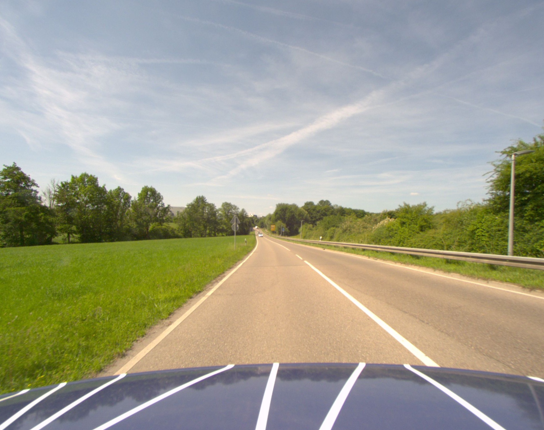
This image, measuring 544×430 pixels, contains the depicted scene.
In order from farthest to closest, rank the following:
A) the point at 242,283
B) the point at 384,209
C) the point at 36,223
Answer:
the point at 36,223, the point at 384,209, the point at 242,283

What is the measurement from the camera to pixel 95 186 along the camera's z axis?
63729mm

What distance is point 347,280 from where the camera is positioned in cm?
829

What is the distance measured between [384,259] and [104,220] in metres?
68.2

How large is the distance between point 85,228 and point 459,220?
2936 inches

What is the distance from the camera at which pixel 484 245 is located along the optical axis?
42.4 ft

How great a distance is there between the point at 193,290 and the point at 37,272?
8219mm

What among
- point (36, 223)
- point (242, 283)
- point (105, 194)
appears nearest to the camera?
point (242, 283)

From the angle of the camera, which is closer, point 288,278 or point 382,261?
point 288,278

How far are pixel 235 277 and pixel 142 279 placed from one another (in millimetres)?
3269

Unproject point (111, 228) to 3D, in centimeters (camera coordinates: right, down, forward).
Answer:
(-4318, 374, 6930)

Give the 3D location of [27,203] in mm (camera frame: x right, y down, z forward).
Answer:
(-49362, -2140, 52699)

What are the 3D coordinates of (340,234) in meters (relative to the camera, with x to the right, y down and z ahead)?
(9.50, 2.70, 35.12)

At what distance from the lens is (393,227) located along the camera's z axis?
21.8 meters

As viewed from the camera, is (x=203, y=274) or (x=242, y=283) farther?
(x=203, y=274)

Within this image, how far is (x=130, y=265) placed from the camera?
41.6ft

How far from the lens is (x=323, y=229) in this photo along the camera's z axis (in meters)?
47.8

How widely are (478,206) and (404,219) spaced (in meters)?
7.15

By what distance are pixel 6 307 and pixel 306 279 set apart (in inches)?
304

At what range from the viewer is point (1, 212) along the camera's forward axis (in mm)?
49674

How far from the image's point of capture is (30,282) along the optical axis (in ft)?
27.3

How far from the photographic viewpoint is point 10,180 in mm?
50642

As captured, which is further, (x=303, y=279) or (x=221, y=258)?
(x=221, y=258)
